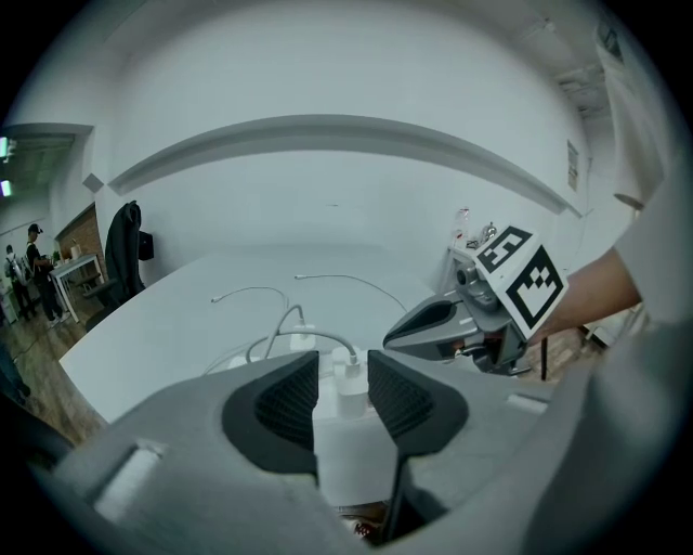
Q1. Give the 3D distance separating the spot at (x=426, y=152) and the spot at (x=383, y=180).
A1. 36.4 centimeters

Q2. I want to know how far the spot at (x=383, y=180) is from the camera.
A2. 94.3 centimeters

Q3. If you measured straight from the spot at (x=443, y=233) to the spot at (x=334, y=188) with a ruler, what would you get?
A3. 83.7 centimeters

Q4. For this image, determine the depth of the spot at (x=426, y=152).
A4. 86.7 centimeters

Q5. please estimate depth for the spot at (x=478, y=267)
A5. 14.5 centimeters

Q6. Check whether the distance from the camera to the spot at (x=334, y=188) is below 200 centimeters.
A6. Yes

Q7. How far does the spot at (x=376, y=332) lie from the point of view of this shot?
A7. 32.0 centimeters

